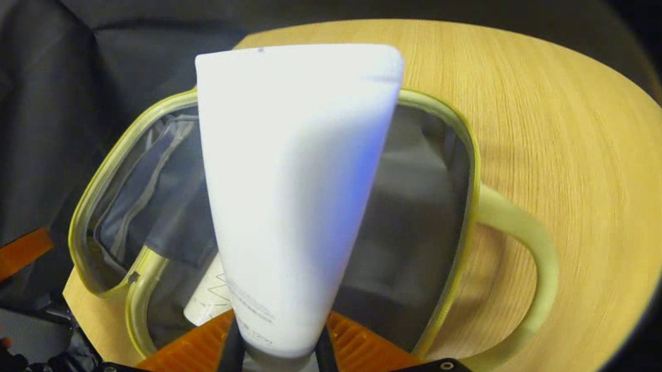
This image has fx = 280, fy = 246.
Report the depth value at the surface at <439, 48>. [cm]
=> 32.6 centimeters
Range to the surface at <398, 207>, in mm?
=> 209 millimeters
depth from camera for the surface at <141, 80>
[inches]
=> 23.5 inches
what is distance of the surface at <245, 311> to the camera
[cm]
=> 8.6 centimeters
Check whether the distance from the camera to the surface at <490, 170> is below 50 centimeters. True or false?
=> true
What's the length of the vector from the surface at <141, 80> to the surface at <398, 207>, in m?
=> 0.811 meters
